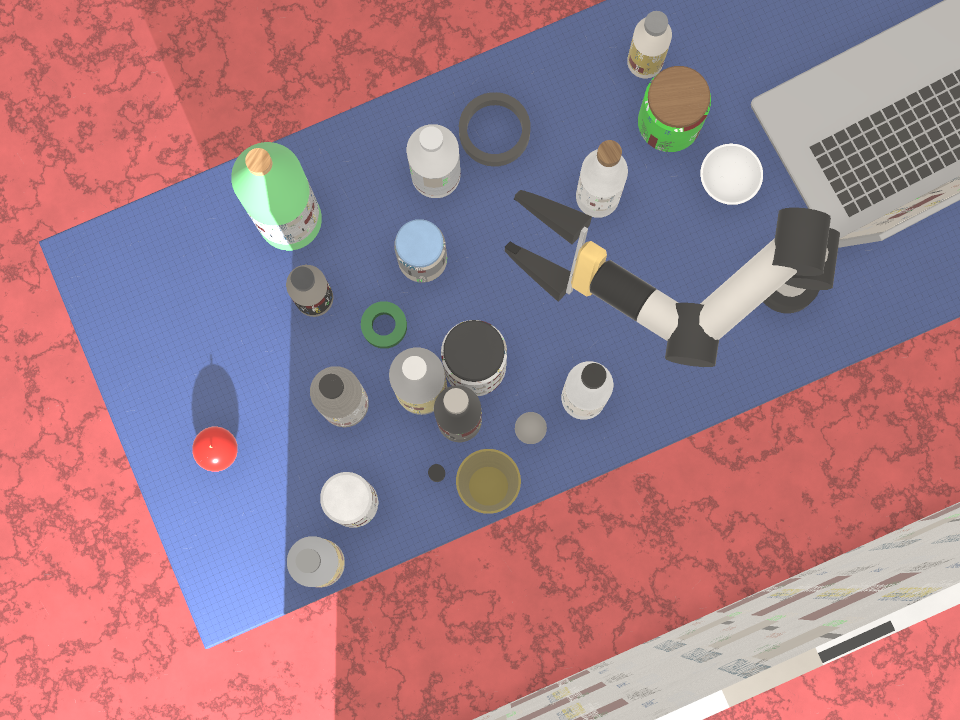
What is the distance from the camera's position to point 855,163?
2.26 m

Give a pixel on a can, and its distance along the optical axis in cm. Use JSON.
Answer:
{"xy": [349, 500], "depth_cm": 209.3}

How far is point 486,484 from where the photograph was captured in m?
2.21

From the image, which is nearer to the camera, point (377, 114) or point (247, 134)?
point (377, 114)

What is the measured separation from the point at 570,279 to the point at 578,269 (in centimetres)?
4.4

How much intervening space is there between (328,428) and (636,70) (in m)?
0.65

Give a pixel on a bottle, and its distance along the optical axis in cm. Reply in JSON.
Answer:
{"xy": [417, 379], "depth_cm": 202.4}

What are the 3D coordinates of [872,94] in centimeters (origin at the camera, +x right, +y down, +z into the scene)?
(53.9, -36.5, 227.5)

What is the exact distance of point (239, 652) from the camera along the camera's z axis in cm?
293.6

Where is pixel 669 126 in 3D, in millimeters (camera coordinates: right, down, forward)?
(248, -306, 2169)

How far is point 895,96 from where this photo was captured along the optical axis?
227.5 centimetres

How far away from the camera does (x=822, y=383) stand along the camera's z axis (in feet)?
9.83

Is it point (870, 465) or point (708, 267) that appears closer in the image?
point (708, 267)

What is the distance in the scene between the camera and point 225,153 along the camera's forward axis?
10.048 ft

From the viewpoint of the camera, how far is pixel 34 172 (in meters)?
3.06

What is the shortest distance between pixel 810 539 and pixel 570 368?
912 mm

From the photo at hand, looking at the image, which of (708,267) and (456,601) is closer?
(708,267)

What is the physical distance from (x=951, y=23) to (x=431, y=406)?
0.90 m

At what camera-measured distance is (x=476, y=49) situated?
3.09 metres
